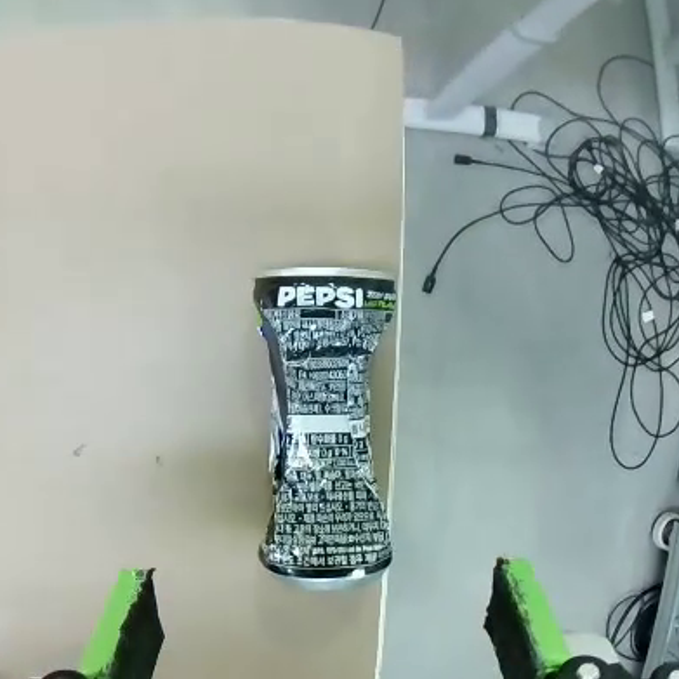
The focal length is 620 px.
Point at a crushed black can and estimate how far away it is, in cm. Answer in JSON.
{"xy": [325, 316], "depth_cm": 19.9}
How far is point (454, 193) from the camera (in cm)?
113.4
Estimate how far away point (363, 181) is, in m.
0.242
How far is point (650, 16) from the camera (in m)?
1.118
